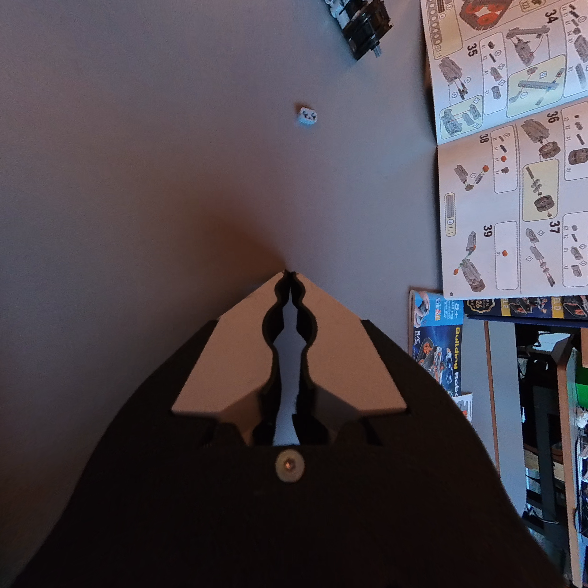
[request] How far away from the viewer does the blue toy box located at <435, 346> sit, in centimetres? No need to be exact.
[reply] 27 centimetres or so.
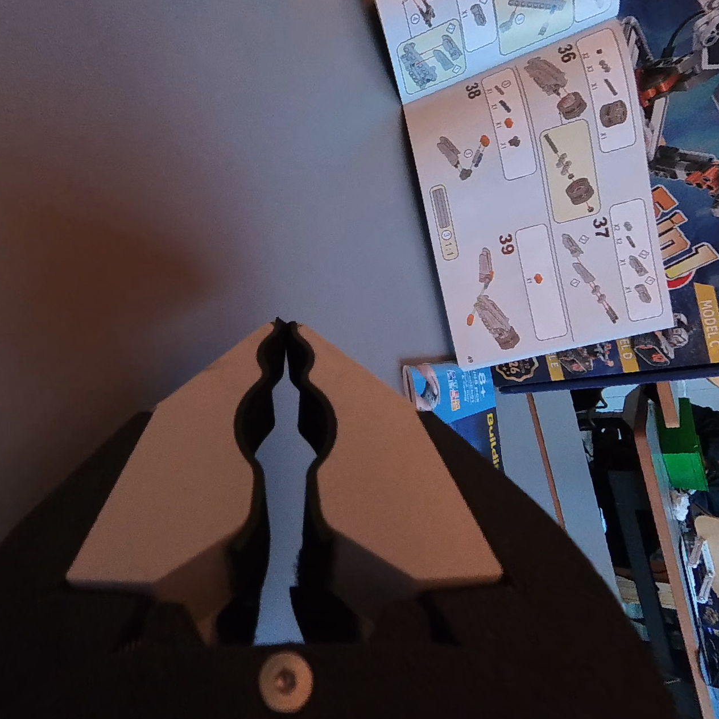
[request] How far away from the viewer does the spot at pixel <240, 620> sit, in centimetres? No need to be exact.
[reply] 14 centimetres or so.
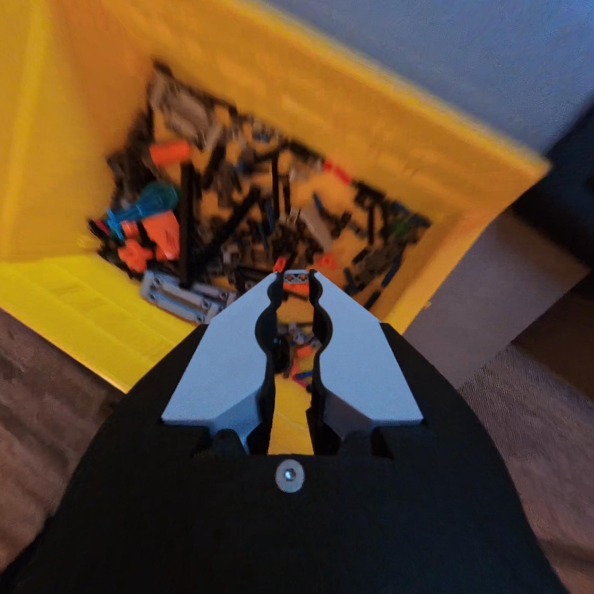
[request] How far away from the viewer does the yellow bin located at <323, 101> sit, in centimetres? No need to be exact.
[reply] 13 centimetres or so.
